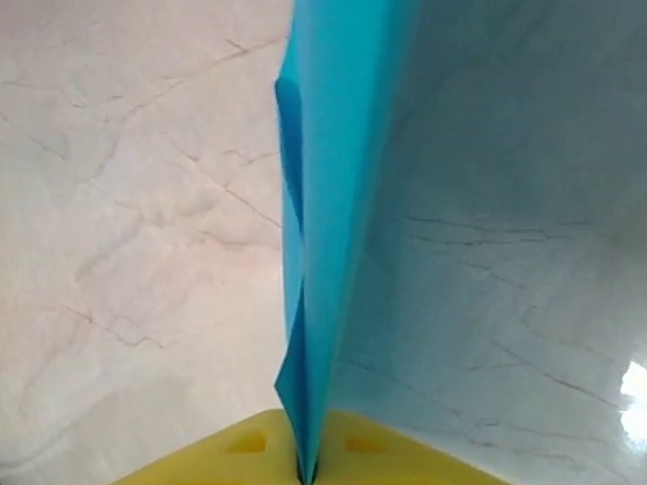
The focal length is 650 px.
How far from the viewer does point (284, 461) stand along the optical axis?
0.249 feet

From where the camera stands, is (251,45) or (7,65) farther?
(7,65)

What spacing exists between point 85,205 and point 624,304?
19.5 cm

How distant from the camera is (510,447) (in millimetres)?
144

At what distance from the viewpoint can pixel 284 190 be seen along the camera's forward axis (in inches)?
6.55

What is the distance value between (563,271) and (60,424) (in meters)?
0.272

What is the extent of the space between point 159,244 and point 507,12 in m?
0.140

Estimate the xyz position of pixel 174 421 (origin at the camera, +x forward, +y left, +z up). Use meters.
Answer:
(0.240, 0.055, -0.066)

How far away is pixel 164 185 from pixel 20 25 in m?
0.104

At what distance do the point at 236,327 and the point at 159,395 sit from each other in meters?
0.063

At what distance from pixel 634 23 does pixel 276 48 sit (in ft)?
0.273

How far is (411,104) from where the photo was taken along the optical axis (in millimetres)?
137

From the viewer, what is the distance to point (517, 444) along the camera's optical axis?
143mm

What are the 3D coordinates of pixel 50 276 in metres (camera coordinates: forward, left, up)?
(0.283, 0.121, -0.015)

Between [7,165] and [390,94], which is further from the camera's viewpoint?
[7,165]

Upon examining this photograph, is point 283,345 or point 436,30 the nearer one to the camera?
point 436,30

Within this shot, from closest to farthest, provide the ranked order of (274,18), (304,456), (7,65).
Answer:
(304,456) < (274,18) < (7,65)

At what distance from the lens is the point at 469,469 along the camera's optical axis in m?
0.074

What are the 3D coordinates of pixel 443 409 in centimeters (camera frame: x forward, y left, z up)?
(15.4, -2.8, -3.9)

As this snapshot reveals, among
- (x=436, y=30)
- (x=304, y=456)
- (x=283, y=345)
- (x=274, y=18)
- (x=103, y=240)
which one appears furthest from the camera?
(x=103, y=240)

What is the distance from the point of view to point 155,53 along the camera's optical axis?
192mm

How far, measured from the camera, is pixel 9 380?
352 millimetres

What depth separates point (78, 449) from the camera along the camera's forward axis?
309mm
